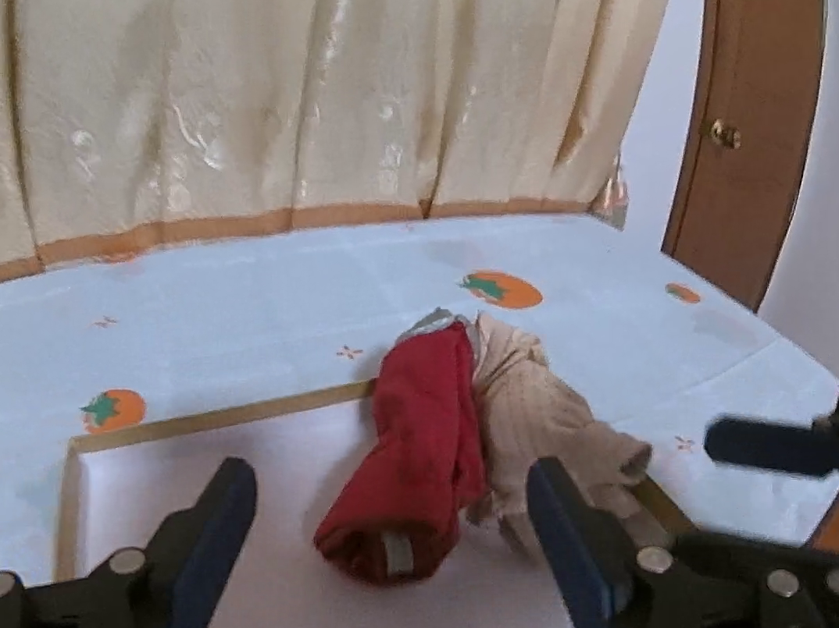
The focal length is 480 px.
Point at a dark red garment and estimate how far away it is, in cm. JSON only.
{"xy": [423, 473], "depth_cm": 20.4}
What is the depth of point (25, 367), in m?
0.32
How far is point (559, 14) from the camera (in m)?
0.49
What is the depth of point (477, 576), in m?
0.22
